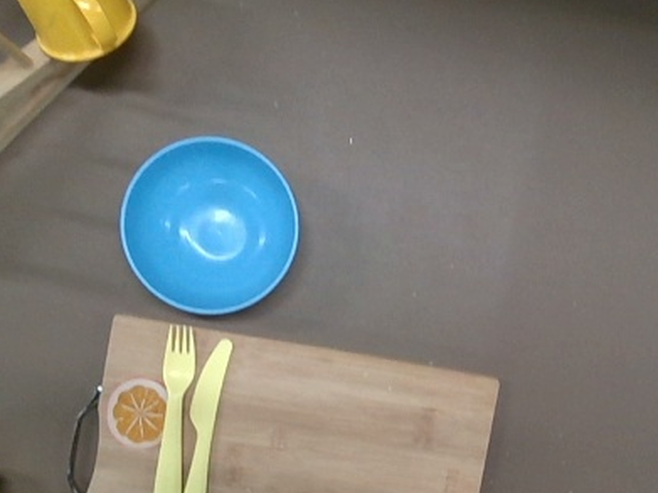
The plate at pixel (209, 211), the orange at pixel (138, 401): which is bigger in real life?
The plate.
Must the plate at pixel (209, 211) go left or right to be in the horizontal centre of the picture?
Right.
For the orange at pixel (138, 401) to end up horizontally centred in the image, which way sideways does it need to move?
Right.
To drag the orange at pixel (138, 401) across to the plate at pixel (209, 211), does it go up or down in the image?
Up.
